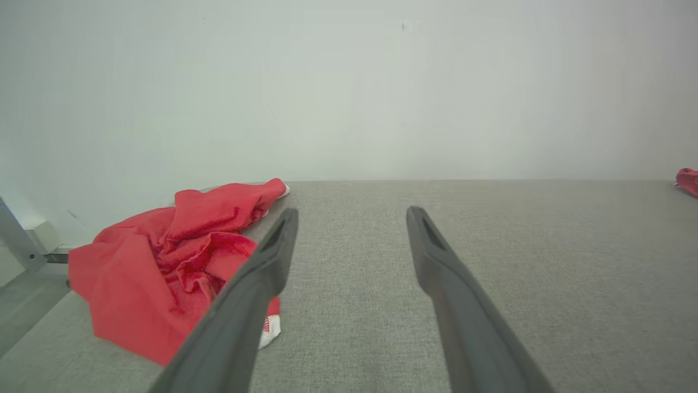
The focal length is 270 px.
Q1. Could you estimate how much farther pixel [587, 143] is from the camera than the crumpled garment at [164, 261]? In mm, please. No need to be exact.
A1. ~338 mm

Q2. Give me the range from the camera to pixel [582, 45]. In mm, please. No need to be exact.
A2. ~495 mm

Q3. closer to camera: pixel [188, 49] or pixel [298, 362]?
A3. pixel [298, 362]

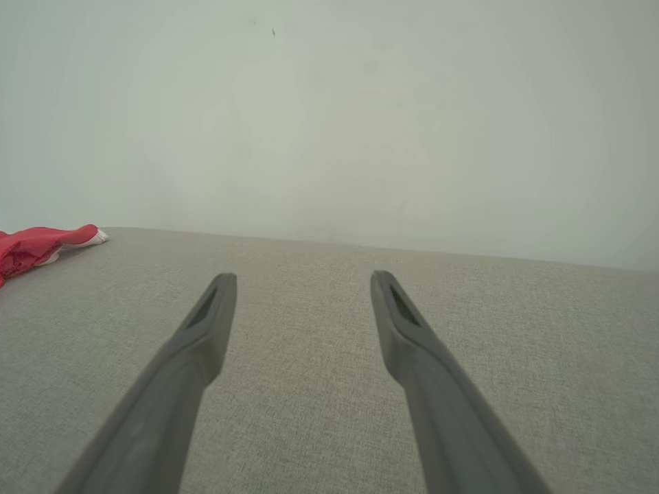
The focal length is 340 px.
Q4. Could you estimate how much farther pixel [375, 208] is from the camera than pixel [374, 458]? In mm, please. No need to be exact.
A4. ~373 mm

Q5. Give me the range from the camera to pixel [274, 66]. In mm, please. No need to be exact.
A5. ~500 mm

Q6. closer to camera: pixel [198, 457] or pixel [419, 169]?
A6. pixel [198, 457]

